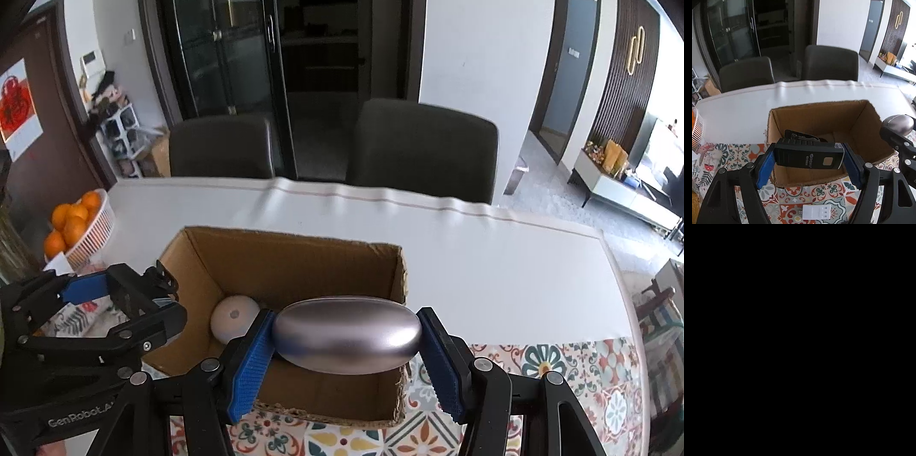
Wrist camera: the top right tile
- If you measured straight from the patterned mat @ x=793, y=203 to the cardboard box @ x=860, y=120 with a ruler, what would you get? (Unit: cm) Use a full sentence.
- Between the patterned mat @ x=793, y=203 and the cardboard box @ x=860, y=120, the distance is 30.2 centimeters.
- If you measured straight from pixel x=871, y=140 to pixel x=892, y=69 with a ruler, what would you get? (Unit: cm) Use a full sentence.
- Between pixel x=871, y=140 and pixel x=892, y=69, the distance is 260.8 centimeters.
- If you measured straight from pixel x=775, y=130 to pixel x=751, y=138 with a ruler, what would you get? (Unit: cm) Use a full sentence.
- Between pixel x=775, y=130 and pixel x=751, y=138, the distance is 16.3 centimeters.
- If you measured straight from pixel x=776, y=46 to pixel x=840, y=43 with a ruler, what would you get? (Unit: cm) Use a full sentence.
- Between pixel x=776, y=46 and pixel x=840, y=43, the distance is 232.5 centimeters.
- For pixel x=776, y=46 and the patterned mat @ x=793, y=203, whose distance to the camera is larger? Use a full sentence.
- Of pixel x=776, y=46 and the patterned mat @ x=793, y=203, the more distant from the viewpoint is pixel x=776, y=46.
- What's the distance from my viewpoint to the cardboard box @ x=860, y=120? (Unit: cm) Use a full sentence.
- The range from the camera to the cardboard box @ x=860, y=120 is 26.9 centimeters.
